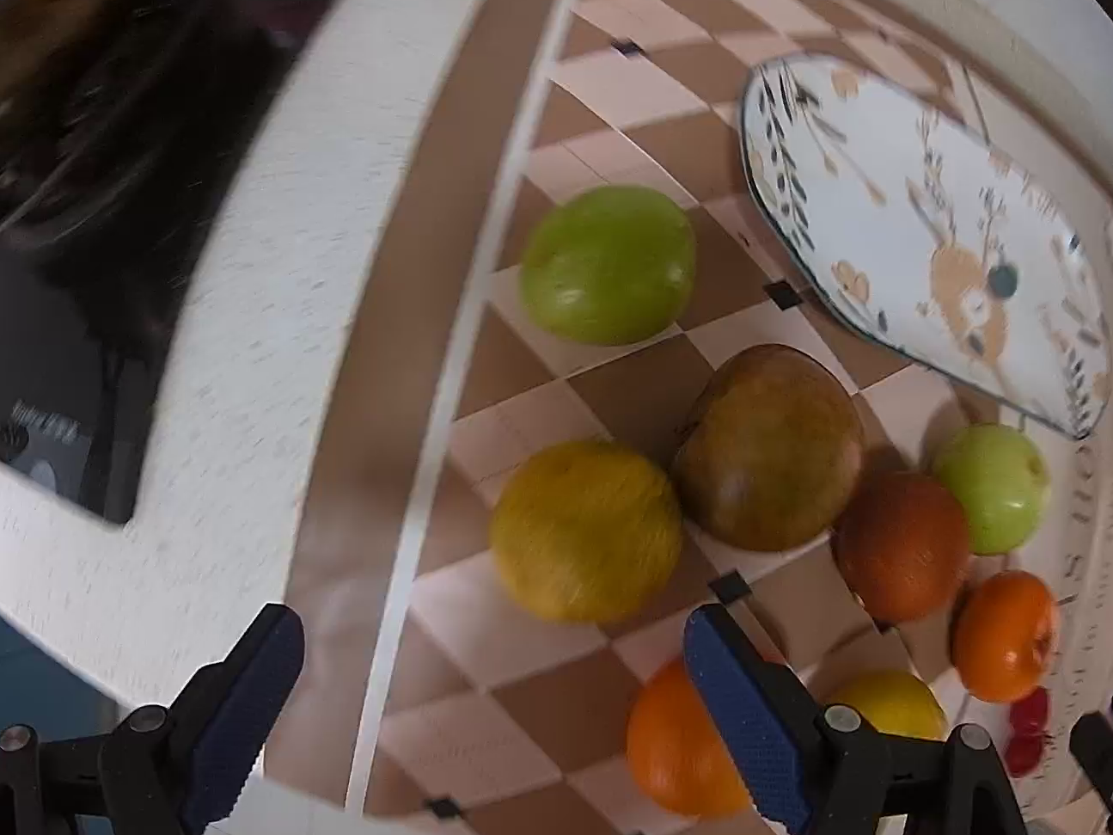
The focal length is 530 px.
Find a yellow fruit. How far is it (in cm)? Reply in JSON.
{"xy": [587, 531], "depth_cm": 13.1}
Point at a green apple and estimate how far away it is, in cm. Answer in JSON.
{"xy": [608, 265], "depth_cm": 12.9}
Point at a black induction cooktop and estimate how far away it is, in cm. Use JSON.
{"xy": [84, 291], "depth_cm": 19.1}
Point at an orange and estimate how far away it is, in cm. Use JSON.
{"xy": [677, 746], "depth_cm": 13.0}
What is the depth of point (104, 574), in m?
0.18
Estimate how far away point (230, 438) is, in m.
0.18
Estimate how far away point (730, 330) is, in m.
0.17
